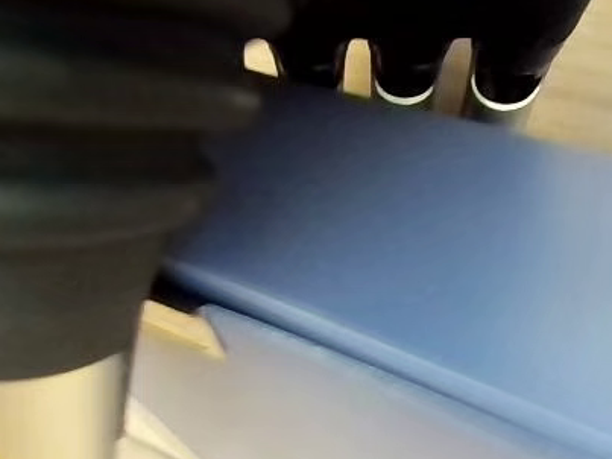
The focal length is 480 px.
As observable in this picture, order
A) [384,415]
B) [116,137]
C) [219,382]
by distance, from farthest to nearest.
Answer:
[219,382] → [384,415] → [116,137]

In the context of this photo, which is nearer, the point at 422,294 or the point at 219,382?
the point at 422,294

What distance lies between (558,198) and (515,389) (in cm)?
3.4

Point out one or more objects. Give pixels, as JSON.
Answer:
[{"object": "blue folder", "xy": [520, 274]}]

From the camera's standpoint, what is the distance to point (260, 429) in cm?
11.2

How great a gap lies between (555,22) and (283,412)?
0.088 m

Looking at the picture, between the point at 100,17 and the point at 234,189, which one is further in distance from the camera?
the point at 234,189

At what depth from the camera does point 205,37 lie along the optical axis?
0.164 feet

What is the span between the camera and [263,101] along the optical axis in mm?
94

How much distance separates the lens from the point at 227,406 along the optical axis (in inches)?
4.32

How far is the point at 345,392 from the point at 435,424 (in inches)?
0.53

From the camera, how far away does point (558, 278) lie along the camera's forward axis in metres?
0.063

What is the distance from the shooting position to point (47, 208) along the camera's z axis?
0.044m

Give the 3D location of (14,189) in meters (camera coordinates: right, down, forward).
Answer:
(-0.026, -0.004, 0.043)

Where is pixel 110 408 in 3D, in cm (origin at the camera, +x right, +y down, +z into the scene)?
(-2.5, 2.3, 5.9)

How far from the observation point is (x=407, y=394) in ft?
0.193

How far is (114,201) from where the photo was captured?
47mm

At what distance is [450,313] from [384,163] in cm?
3.3
